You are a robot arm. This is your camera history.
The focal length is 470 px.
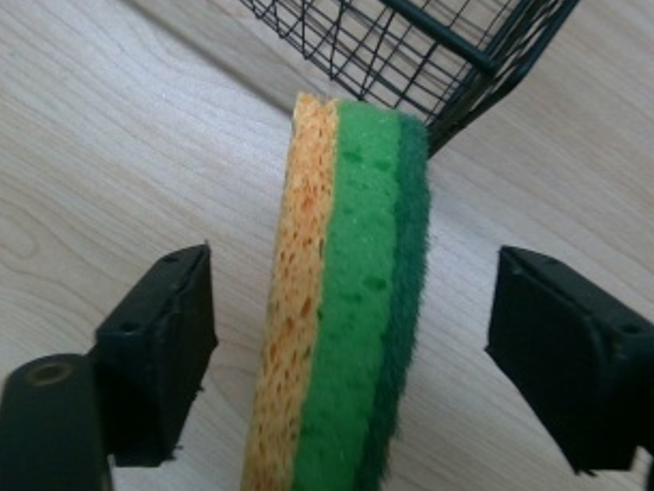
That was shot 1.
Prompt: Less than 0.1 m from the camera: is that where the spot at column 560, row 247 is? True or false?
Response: false

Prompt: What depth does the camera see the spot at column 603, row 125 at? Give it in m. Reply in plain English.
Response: That's 0.191 m.

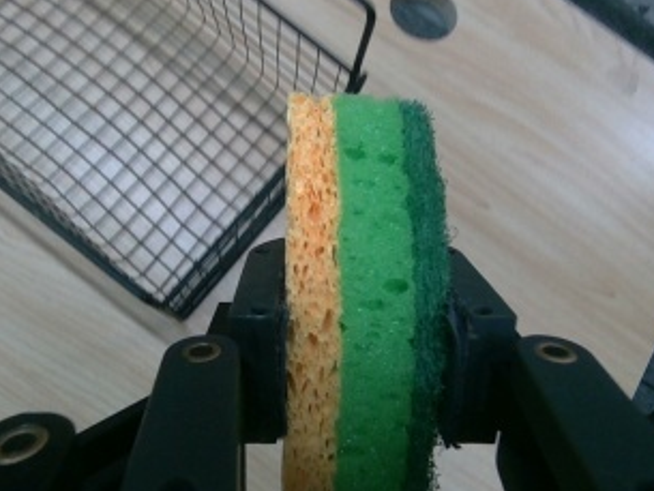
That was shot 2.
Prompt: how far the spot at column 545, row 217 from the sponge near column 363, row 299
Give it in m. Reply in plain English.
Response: About 0.269 m, straight-line.

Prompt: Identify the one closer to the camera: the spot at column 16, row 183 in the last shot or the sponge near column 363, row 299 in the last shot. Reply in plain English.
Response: The sponge near column 363, row 299 in the last shot sits closer.

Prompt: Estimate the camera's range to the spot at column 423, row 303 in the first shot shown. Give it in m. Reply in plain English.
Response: Roughly 0.185 m.

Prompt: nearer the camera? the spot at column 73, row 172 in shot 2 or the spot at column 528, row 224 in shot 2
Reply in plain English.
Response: Closer: the spot at column 73, row 172 in shot 2

